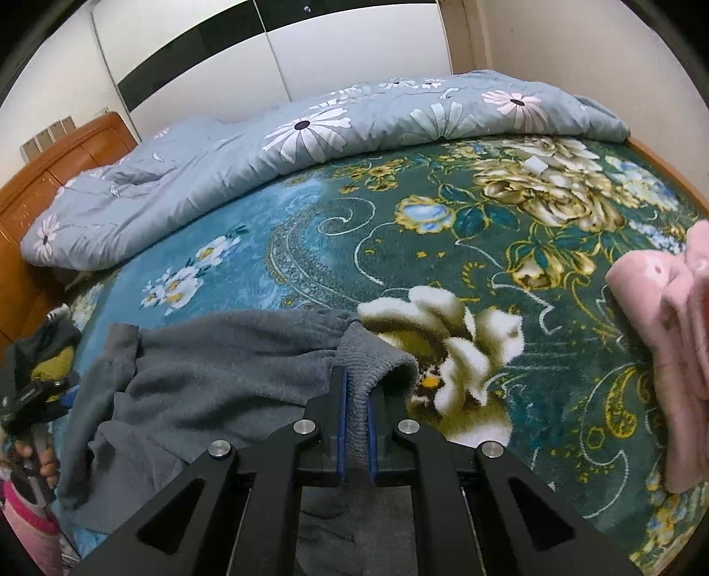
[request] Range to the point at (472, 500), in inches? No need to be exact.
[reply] About 2 inches.
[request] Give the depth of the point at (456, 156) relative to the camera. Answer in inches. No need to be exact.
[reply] About 15 inches.
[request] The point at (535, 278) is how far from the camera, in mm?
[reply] About 205 millimetres.
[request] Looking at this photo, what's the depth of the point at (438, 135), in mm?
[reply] About 411 millimetres.
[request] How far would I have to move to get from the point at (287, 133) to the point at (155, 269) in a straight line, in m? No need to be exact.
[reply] About 0.38 metres.
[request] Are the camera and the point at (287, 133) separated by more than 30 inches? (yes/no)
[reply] No.
